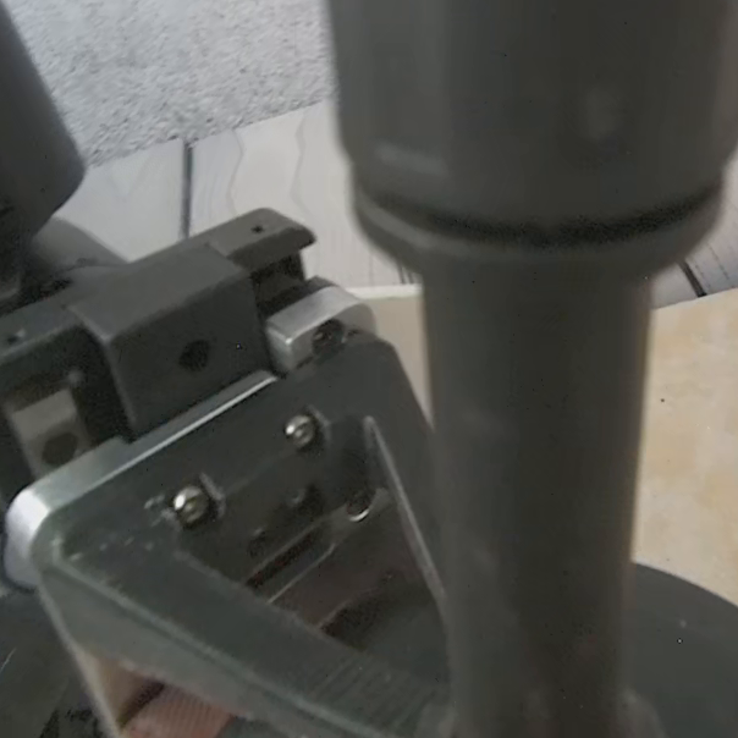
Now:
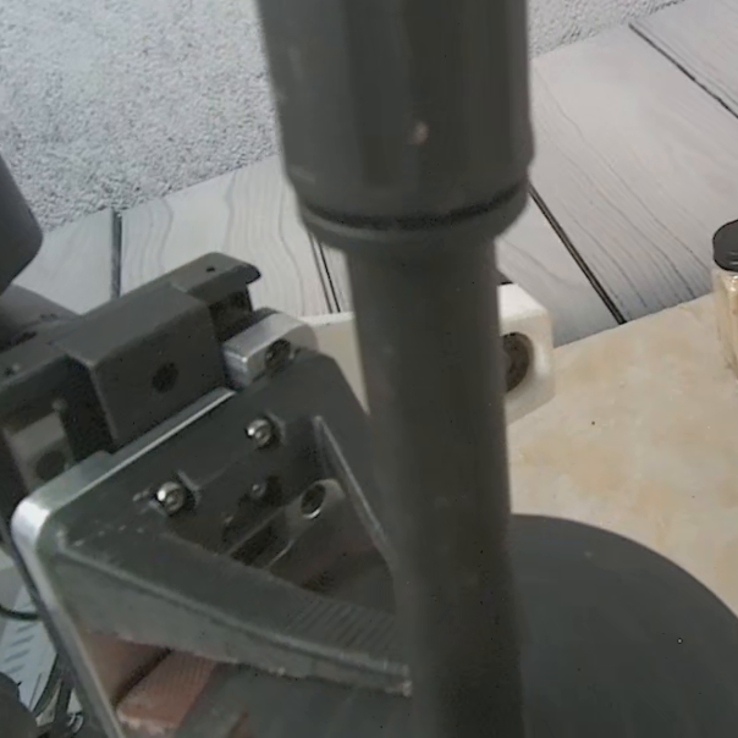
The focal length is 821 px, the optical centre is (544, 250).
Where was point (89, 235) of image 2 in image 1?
[161, 163]
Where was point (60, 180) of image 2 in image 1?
[134, 106]
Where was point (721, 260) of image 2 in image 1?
out of view
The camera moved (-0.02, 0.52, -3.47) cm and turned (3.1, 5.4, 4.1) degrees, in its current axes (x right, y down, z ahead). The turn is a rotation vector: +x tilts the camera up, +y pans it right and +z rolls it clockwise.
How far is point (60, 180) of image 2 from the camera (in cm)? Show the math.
Match in image 1: (134, 106)
Lens distortion: small, but non-square pixels can throw off triangulation
Depth ≈ 55.0 cm
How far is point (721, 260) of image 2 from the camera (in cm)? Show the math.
Match in image 1: out of view, so can't triangulate
Depth ≈ 55.5 cm
